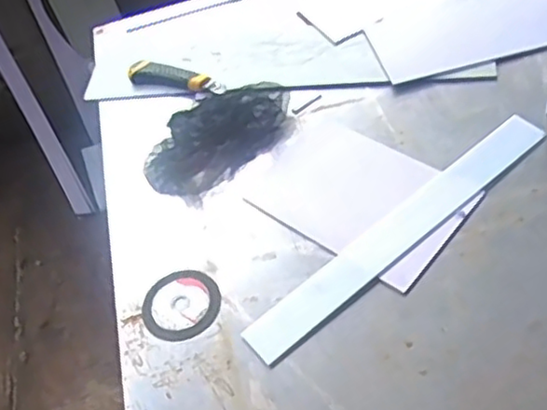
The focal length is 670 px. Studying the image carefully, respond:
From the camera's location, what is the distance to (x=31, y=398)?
158.8cm

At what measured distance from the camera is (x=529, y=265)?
0.73 metres

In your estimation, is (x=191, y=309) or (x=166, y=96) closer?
(x=191, y=309)

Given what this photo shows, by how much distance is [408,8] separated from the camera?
1.01 metres

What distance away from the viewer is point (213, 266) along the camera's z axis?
0.79 meters

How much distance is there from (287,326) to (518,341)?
241 mm

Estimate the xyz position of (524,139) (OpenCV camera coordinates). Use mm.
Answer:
(316, -83, 825)

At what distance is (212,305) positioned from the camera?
30.02 inches

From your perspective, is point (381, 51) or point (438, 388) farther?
point (381, 51)

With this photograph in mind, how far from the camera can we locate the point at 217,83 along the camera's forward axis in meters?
0.99

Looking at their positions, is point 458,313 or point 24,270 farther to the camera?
point 24,270

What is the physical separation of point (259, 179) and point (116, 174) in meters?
0.19

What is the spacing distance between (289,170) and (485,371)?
36.9cm

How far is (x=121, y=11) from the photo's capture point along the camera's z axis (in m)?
1.82

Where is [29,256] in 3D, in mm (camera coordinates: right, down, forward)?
(-662, 140, 1842)

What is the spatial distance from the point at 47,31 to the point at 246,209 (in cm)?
118.3

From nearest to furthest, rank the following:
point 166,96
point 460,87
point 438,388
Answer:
point 438,388 → point 460,87 → point 166,96

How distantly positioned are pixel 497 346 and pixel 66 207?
1.50 metres

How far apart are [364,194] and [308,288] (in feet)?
0.53

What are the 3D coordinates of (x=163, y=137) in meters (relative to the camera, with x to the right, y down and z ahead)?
(-0.153, -0.094, 0.934)

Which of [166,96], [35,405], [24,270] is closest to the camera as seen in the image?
[166,96]

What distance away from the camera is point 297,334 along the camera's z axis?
2.344ft

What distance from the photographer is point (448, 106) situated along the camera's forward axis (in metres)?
0.88
